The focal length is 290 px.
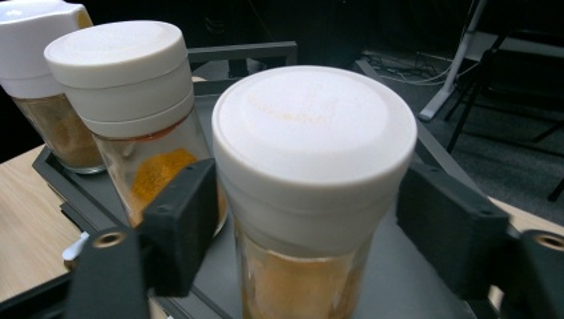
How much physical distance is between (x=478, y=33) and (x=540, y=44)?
36.3cm

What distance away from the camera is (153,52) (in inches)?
4.08

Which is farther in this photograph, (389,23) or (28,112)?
(389,23)

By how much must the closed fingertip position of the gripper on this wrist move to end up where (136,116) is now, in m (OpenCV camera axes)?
(-0.066, -0.024, 0.001)

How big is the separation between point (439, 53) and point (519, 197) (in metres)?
1.07

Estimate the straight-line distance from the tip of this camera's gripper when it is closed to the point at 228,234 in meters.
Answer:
0.10

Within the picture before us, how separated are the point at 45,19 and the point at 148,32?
0.09 m

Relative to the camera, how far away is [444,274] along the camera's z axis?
7.5 centimetres

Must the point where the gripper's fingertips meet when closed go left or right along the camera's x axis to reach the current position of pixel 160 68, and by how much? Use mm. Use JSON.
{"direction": "left", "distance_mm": 54}

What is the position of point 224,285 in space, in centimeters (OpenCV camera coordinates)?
(-3.3, 7.1, 16.4)

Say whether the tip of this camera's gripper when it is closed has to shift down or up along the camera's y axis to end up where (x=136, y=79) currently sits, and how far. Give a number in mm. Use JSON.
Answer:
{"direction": "up", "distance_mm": 36}

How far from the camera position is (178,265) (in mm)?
67

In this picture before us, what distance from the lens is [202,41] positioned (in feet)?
5.06

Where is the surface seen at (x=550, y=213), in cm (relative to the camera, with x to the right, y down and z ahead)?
(98.8, 19.7, 105.9)

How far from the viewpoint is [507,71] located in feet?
3.44

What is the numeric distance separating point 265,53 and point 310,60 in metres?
1.50

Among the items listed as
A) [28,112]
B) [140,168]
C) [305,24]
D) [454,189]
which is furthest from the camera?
[305,24]

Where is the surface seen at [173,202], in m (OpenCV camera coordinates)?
(-0.026, 0.010, 0.069)

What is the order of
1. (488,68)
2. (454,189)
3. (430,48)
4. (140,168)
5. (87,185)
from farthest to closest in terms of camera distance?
(430,48) > (488,68) > (87,185) > (140,168) > (454,189)

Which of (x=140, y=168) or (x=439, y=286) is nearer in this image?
(x=140, y=168)

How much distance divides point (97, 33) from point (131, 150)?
4.9 centimetres

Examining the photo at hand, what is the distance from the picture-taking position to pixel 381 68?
1961mm

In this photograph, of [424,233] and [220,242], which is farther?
[220,242]

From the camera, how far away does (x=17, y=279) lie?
305 millimetres

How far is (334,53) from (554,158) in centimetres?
121.5

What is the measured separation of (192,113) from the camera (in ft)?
0.45

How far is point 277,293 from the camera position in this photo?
8.9cm
